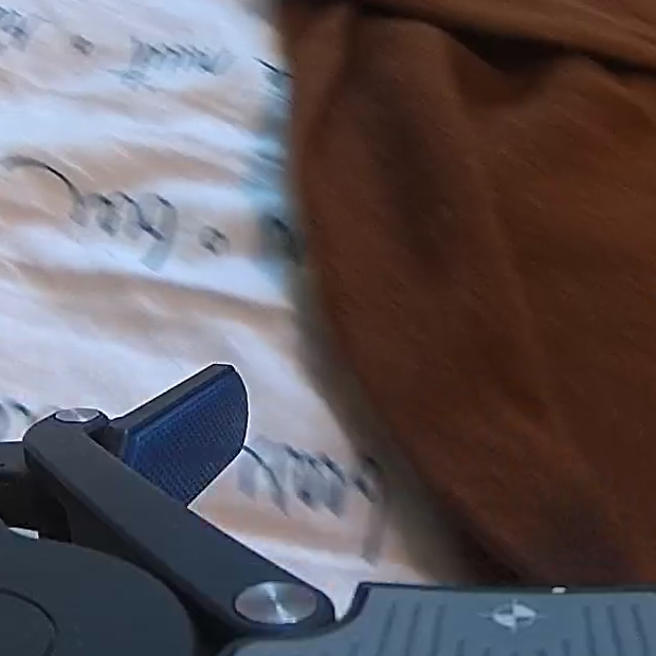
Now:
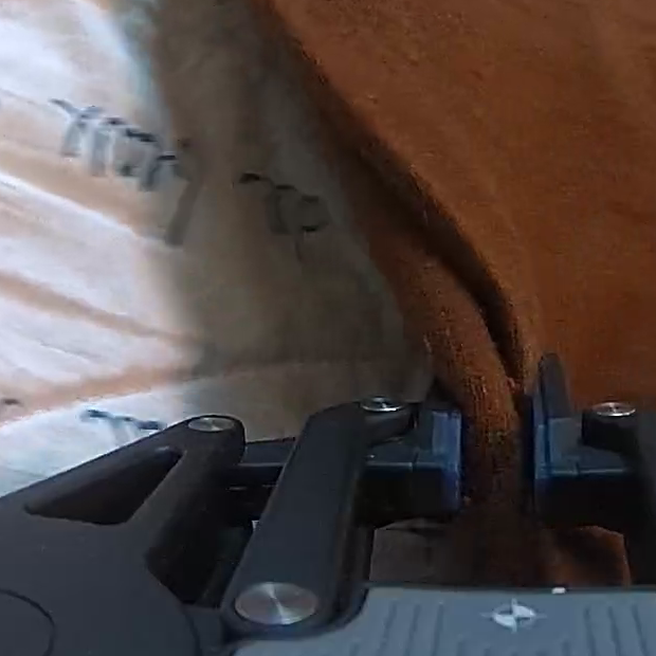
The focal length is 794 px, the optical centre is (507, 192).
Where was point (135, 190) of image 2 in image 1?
[324, 518]
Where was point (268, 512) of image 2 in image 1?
on the gripper
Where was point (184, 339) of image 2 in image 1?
hidden
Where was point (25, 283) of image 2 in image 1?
hidden
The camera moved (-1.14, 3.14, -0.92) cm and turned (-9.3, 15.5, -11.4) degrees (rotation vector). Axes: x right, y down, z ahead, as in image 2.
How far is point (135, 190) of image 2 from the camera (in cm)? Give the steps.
Same point in image 1: (324, 518)
Lens distortion: too large to triangulate
Estimated depth ≈ 15.6 cm
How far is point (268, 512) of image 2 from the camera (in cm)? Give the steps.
Same point in image 1: it moves with the camera, so can't triangulate
Estimated depth ≈ 7.4 cm
